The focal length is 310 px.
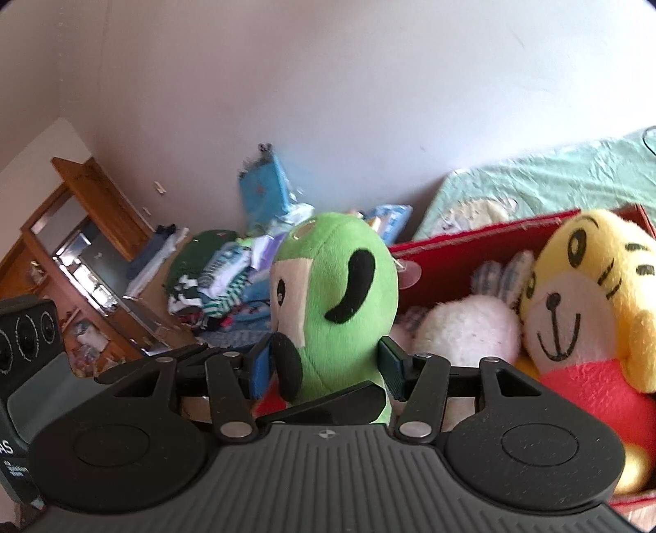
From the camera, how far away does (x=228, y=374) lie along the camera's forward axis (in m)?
0.08

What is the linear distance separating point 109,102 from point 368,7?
1.42 metres

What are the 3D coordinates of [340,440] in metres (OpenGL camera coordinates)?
(0.002, -0.035, -0.055)

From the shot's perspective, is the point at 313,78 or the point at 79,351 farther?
the point at 79,351

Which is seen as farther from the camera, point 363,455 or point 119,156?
point 119,156

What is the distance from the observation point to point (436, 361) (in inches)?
3.56

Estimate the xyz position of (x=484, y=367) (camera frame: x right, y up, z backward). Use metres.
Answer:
(0.046, -0.030, -0.080)

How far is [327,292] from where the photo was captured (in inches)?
5.17

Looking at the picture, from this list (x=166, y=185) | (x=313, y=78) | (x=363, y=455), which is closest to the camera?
(x=363, y=455)

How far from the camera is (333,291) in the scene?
0.429ft

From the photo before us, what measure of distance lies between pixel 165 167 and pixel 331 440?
1542 mm

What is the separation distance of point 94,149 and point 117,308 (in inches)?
94.81

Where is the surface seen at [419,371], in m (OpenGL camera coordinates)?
(0.030, -0.034, -0.094)

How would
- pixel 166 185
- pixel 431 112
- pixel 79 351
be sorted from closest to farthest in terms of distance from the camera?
pixel 431 112, pixel 166 185, pixel 79 351

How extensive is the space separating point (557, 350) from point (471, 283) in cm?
12.1

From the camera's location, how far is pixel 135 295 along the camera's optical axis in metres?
1.02

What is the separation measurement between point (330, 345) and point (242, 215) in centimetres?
115.4

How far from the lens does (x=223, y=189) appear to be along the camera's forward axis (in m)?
1.14

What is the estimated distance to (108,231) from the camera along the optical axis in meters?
1.45

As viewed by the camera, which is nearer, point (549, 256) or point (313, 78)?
point (549, 256)

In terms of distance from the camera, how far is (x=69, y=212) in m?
3.01

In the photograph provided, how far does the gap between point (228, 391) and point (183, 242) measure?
118.9cm

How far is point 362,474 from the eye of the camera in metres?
0.04
